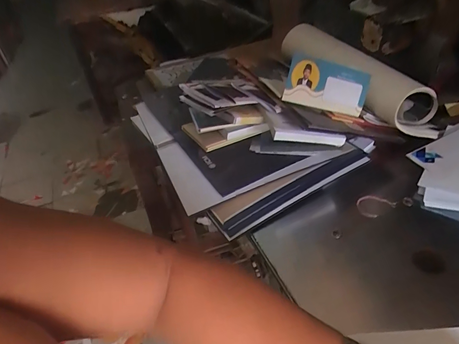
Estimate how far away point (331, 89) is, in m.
0.512
